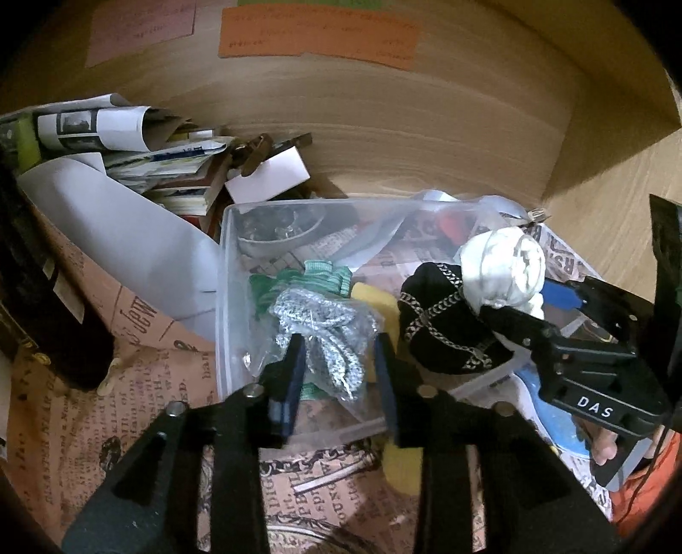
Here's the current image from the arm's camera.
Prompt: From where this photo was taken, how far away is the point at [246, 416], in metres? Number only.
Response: 0.067

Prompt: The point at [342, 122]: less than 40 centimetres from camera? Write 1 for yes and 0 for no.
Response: 1

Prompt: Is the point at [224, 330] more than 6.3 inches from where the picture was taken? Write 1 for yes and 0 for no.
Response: 0

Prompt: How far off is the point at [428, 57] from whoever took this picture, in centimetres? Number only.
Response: 20.5

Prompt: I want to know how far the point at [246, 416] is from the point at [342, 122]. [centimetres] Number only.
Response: 28.3

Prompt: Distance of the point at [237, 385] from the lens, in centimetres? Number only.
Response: 9.6

